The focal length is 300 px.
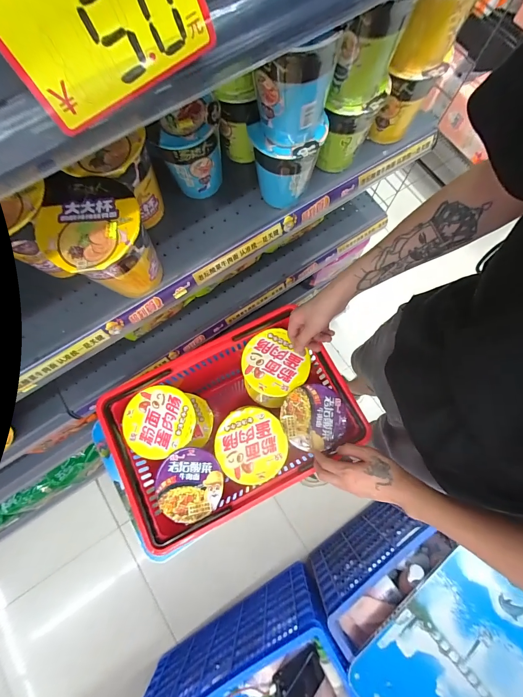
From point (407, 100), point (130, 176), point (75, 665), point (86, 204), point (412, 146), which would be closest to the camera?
point (86, 204)

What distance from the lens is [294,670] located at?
0.829 meters

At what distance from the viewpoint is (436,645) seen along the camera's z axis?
0.768 m

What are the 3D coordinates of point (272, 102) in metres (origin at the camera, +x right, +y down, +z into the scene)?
(0.012, -0.272, 0.335)

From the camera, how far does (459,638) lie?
2.512ft

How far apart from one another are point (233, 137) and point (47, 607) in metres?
1.655

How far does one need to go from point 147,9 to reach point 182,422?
57.6 cm

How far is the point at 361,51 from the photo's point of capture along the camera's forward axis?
33.6cm

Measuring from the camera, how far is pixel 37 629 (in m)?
1.084

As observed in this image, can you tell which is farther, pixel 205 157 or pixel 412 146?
pixel 412 146

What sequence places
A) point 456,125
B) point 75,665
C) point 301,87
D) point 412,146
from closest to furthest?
point 301,87 → point 412,146 → point 75,665 → point 456,125

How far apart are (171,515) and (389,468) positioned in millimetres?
407

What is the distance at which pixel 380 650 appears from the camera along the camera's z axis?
2.524 ft

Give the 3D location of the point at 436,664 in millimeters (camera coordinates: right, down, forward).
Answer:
(443, 801, 764)

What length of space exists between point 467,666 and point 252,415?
85.9 centimetres

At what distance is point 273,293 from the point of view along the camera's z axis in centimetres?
74.4

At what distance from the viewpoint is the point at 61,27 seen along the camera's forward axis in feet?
0.589

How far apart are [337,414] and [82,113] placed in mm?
574

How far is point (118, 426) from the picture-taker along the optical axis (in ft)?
2.011

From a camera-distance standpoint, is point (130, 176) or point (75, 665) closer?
point (130, 176)

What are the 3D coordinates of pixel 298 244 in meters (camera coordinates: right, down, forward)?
(0.092, -0.260, 0.752)

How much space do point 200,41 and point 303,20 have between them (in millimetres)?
97

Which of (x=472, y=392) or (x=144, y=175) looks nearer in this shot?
(x=472, y=392)
